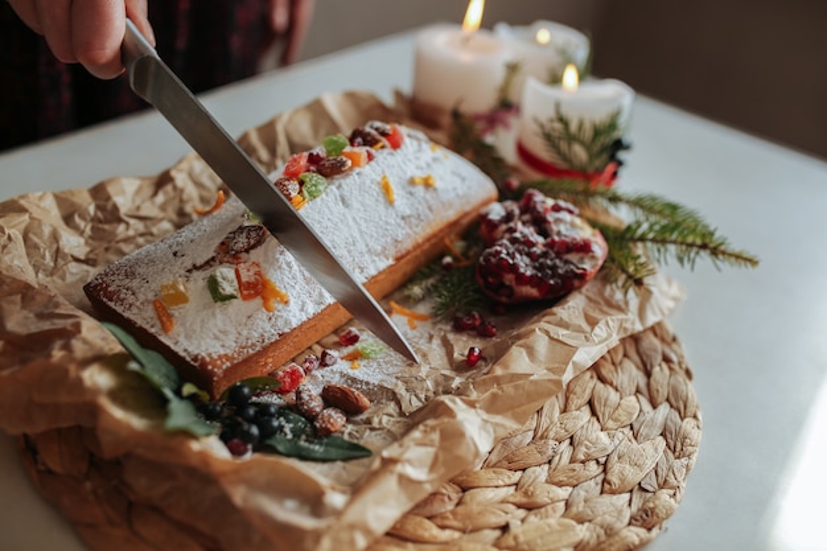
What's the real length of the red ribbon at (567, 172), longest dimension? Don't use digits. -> six centimetres
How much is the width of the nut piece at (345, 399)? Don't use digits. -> one centimetre
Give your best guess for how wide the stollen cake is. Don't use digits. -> eight centimetres
